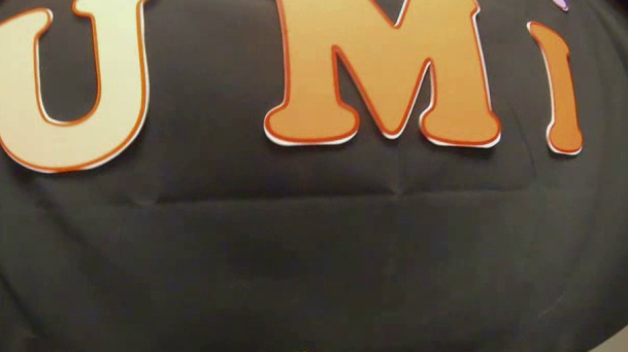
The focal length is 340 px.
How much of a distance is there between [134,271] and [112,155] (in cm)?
20.7

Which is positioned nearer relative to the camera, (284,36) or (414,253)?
(284,36)

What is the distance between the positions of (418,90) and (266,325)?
47.1cm

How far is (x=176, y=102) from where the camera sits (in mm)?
409

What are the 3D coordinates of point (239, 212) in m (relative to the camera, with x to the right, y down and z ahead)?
(-0.100, 0.057, 0.448)

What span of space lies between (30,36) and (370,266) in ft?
2.238

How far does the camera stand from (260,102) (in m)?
0.427

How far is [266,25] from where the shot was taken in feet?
1.357

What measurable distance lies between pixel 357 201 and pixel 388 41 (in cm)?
26.5

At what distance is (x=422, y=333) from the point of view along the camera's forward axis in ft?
1.765

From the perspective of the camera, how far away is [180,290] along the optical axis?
1.495 ft

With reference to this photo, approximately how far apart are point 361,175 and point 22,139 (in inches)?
20.23

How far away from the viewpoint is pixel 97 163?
1.324ft

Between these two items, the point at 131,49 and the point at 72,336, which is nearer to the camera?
the point at 131,49

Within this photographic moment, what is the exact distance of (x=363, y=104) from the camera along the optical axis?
44.8 cm

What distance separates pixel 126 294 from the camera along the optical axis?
0.444 m

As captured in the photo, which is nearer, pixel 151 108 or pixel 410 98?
pixel 151 108

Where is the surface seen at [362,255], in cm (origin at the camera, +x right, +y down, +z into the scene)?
(7.6, 13.1, 48.9)

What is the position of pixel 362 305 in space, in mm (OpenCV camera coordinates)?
(89, 229, 505)

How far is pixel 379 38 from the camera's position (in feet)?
1.437

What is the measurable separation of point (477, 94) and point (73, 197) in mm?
648
